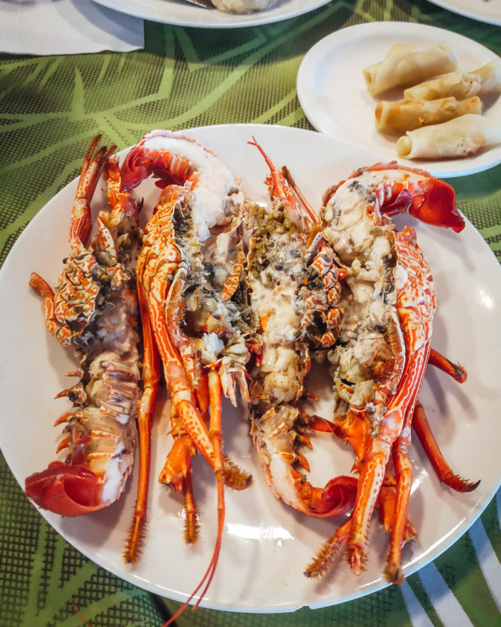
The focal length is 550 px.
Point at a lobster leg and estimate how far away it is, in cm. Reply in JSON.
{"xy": [144, 433], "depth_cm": 30.4}
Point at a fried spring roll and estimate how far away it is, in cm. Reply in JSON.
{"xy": [421, 113], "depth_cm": 42.9}
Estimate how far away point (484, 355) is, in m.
0.33
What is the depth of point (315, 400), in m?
0.33
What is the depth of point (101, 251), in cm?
34.1
